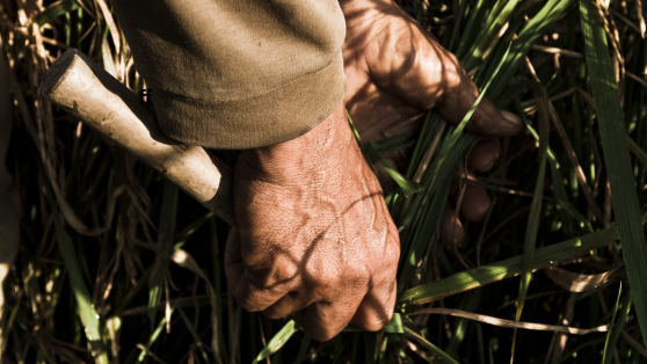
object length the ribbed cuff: 102mm
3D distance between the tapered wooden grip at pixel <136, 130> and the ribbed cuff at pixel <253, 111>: 66mm
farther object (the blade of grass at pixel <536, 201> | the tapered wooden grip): The blade of grass
